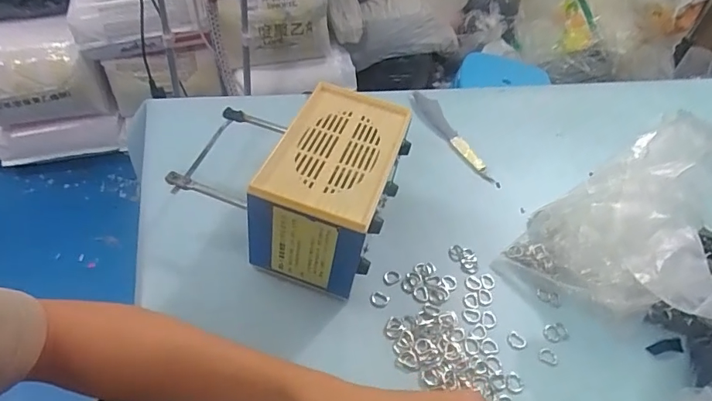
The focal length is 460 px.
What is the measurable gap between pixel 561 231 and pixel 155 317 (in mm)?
429

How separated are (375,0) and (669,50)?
114.0cm

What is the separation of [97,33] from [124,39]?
70 mm

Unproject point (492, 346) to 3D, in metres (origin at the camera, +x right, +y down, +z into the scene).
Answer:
(0.138, 0.147, 0.463)

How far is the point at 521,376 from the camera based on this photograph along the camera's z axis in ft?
1.465

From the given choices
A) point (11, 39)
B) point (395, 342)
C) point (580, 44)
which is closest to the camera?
point (395, 342)

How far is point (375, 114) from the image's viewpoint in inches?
19.24

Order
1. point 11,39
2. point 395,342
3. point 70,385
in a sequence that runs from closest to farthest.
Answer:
point 70,385 → point 395,342 → point 11,39

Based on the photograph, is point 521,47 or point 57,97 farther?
point 521,47

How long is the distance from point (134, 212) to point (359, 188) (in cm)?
125.1

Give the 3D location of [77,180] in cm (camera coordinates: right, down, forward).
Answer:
(-89.9, -6.4, 148.3)

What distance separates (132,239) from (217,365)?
1232 millimetres

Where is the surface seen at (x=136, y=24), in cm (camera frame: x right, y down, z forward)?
(-58.4, -46.9, 122.1)

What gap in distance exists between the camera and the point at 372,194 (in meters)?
0.402

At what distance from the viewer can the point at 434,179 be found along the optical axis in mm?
601

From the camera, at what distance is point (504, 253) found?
538 mm

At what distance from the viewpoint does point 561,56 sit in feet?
6.141

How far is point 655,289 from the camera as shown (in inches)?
15.90

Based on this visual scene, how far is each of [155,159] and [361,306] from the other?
1.336 ft

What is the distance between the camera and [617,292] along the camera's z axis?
0.472 meters

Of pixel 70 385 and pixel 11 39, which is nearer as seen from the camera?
pixel 70 385

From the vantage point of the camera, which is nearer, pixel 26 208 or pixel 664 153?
pixel 664 153

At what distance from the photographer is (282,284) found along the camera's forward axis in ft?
1.569
